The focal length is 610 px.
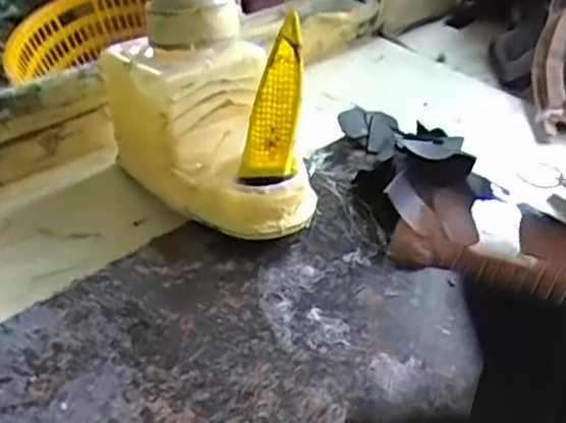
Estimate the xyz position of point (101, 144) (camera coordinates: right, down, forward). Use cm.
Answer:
(-17.0, -6.2, 56.8)

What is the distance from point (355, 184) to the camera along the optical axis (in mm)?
491

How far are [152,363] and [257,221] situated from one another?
12.2 centimetres

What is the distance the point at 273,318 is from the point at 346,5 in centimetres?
47.7

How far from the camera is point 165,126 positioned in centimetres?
44.4

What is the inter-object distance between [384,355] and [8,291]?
26.3 cm

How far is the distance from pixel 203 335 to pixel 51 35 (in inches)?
50.21

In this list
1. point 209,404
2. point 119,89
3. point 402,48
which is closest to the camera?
point 209,404

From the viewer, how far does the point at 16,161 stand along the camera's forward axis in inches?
20.35

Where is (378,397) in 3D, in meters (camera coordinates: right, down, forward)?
(0.055, 0.108, 0.353)

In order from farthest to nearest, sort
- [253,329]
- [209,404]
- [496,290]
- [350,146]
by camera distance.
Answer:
[350,146]
[253,329]
[209,404]
[496,290]

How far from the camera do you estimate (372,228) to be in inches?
18.21

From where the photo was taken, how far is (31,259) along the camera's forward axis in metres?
0.449

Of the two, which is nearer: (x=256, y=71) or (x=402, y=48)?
(x=256, y=71)

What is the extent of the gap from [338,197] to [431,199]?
0.076m

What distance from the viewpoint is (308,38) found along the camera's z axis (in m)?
0.763

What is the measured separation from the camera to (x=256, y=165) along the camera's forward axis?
1.473 ft

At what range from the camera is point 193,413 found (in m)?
0.339

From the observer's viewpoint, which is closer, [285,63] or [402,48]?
[285,63]

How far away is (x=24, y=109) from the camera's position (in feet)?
1.654

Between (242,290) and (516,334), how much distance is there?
189 mm

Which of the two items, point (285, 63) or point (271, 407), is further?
point (285, 63)

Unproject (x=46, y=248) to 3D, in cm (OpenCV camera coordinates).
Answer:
(-17.8, 2.8, 45.7)
